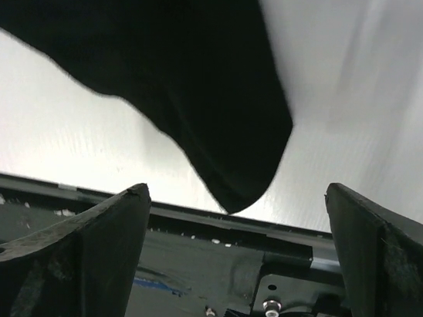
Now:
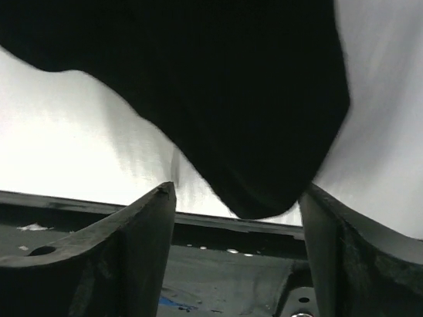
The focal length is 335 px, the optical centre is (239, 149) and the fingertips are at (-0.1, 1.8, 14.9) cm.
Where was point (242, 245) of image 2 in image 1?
[224, 237]
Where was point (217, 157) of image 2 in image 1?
[204, 163]
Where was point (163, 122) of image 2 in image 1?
[175, 135]
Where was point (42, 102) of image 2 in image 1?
[90, 119]
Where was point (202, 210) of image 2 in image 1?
[202, 206]
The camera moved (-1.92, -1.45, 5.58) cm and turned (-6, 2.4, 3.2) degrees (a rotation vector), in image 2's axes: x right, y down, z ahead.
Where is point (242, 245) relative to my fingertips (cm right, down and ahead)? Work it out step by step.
Match in image 1: (224, 237)
Lens distortion: small
Corrected for the turn = (224, 237) rotated by (6, -2.4, -3.2) degrees = (214, 202)
Shift in y = 202 - 245 = -43 px
Pixels from centre = 202 - 149 = 53 px
Depth = (focal length * move down - pixels from centre * move ahead) / shift = (335 * (-1.45) - 53 * 5.58) / (-43) = (-485.75 - 295.74) / (-43) = -781.49 / (-43) = 18.2 cm
Right of the camera = (x - centre x) * depth / focal length = (242 - 239) * 18.2 / 335 = 0.2 cm
Down from the camera = (y - centre y) * depth / focal length = (245 - 149) * 18.2 / 335 = 5.2 cm
Offset = (right, down, depth) - fingertips = (0.2, 5.2, 18.2) - (-0.1, 1.8, 14.9) = (0.3, 3.4, 3.3) cm
If I closed now, would that point be between the fingertips? no
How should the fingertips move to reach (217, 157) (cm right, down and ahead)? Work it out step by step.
Match in image 1: (204, 163)
Lens distortion: small
Corrected for the turn = (204, 163) rotated by (6, -2.4, -3.2) degrees = (190, 130)
Shift in x = 190 - 217 = -27 px
Pixels from centre = 190 - 239 = -49 px
Depth = (focal length * move right - pixels from centre * move ahead) / shift = (335 * (-1.92) - (-49) * 5.58) / (-27) = (-643.2 - (-273.42)) / (-27) = -369.78 / (-27) = 13.7 cm
Right of the camera = (x - centre x) * depth / focal length = (217 - 239) * 13.7 / 335 = -0.9 cm
Down from the camera = (y - centre y) * depth / focal length = (157 - 149) * 13.7 / 335 = 0.3 cm
Offset = (right, down, depth) - fingertips = (-0.9, 0.3, 13.7) - (-0.1, 1.8, 14.9) = (-0.8, -1.5, -1.2) cm
If I closed now, would that point be between the fingertips? no
